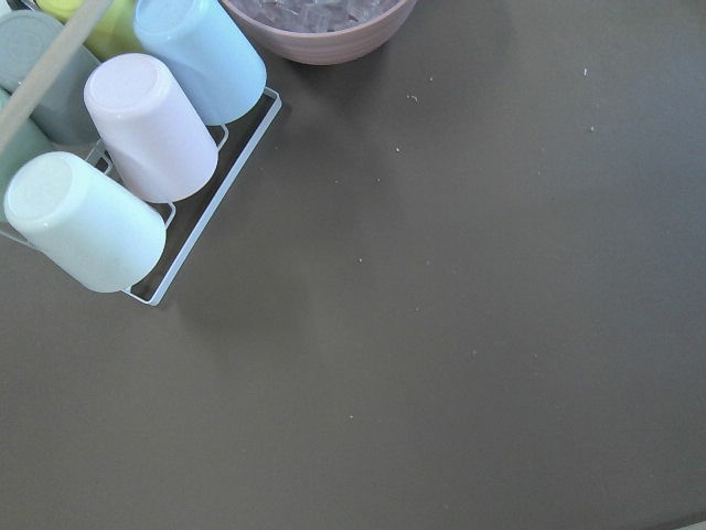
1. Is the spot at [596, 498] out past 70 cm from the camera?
no
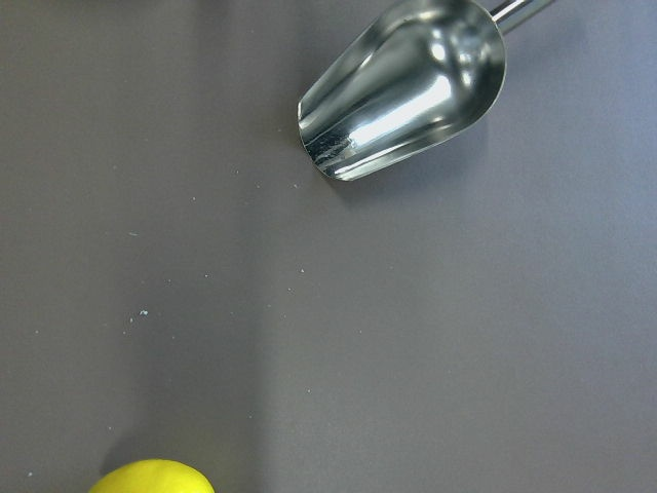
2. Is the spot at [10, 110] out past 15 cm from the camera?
yes
